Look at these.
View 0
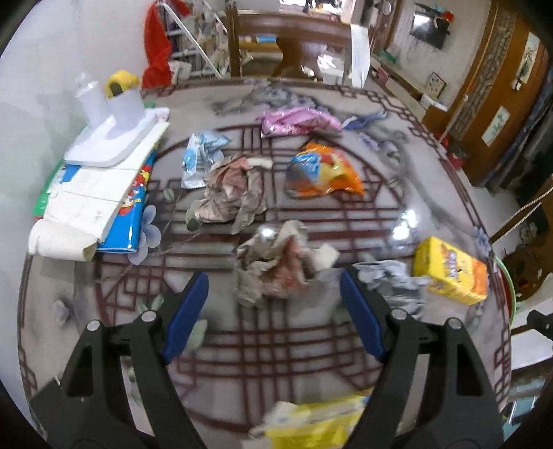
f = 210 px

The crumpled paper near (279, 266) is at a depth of 172mm.
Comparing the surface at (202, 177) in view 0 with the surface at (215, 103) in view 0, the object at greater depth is the surface at (215, 103) in view 0.
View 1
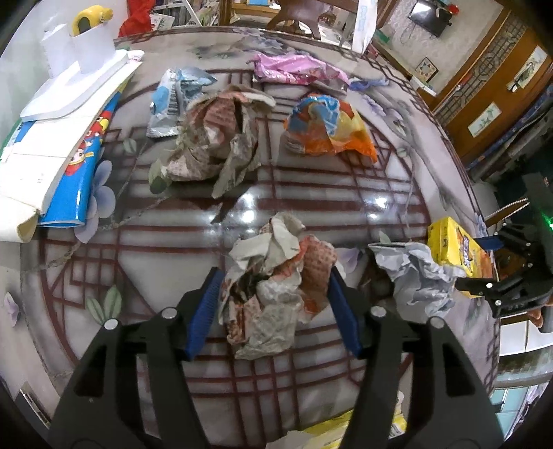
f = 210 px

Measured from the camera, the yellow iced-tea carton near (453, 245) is 160mm away.
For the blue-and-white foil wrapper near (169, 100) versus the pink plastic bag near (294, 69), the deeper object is the pink plastic bag.
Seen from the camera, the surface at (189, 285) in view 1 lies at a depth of 132mm.
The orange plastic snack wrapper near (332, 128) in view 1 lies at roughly 148mm from the camera.
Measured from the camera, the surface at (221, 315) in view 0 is 184mm away.
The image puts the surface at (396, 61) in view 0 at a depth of 2301mm.
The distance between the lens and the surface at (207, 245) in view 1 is 147mm.
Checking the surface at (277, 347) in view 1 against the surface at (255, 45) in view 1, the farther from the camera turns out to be the surface at (255, 45) in view 1.
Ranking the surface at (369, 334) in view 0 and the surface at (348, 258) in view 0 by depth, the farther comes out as the surface at (348, 258) in view 0.
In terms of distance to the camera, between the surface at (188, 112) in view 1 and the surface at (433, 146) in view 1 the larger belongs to the surface at (433, 146) in view 1.
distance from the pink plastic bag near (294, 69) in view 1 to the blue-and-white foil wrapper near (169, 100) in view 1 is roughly 171mm
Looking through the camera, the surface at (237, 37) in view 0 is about 397mm away.
